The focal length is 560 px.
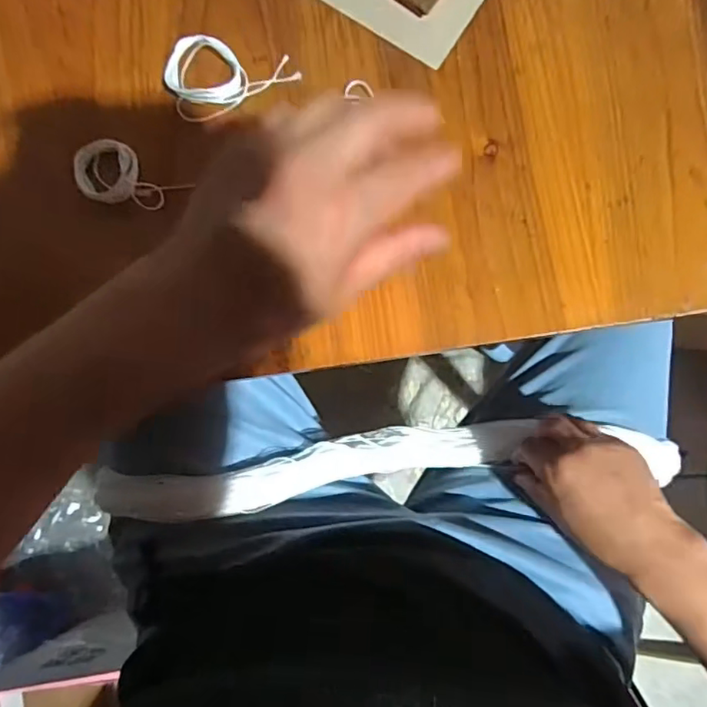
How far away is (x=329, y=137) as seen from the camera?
21.3 cm

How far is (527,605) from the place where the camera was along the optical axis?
1.274 feet

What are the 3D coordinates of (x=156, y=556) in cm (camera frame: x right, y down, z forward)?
(-14.3, 14.8, 40.8)

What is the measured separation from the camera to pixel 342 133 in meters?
0.214

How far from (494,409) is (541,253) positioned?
25.8 centimetres

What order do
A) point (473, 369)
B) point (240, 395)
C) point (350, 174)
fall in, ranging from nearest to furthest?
point (350, 174)
point (240, 395)
point (473, 369)

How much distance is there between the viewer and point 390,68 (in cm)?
32.8

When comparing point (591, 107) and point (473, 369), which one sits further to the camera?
point (473, 369)

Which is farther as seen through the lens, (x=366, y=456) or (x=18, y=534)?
(x=366, y=456)

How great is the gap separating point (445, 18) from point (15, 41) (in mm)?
256

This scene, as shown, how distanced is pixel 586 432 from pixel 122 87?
39.1 centimetres

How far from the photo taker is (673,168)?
314mm

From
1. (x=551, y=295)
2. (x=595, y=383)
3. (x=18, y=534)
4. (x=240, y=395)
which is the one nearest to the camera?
(x=18, y=534)

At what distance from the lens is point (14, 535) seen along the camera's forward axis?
0.265 metres

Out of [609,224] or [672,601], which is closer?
[609,224]

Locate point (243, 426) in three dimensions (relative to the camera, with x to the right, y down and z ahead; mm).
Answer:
(-81, 54, 417)

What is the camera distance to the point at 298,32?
1.092 ft

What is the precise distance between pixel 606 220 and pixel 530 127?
0.226 feet

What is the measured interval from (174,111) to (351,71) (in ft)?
0.350

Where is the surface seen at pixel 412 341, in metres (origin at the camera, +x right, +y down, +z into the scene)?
(0.033, -0.007, 0.318)

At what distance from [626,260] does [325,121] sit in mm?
194

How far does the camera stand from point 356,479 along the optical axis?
0.475 metres

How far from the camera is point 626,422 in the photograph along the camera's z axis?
483 mm
